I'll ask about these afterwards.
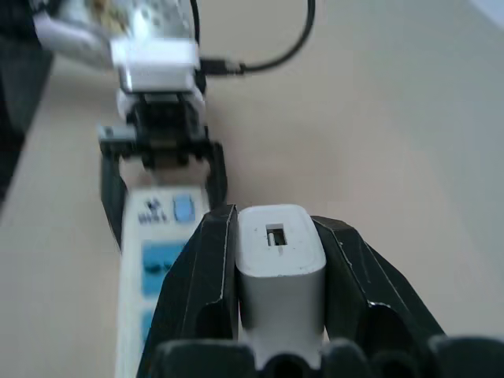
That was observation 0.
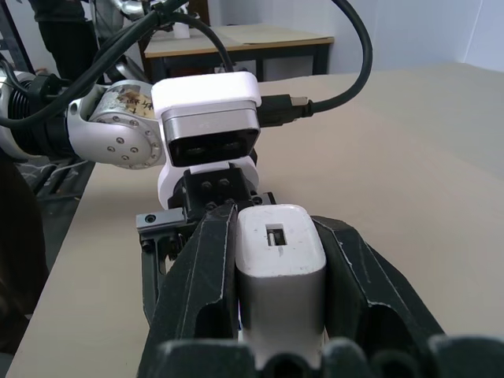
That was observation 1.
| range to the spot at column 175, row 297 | 6 cm |
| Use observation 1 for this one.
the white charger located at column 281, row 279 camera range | 7 cm |
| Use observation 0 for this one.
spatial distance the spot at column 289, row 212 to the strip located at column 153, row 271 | 13 cm |
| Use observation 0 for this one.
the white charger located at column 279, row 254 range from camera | 8 cm |
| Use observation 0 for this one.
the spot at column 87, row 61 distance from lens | 26 cm |
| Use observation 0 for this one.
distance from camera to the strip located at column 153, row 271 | 19 cm |
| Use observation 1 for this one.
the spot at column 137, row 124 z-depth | 22 cm |
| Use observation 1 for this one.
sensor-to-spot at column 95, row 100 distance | 24 cm |
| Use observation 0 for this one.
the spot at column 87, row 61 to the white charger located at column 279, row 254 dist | 26 cm |
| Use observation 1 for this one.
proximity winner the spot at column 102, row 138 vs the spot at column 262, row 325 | the spot at column 262, row 325 |
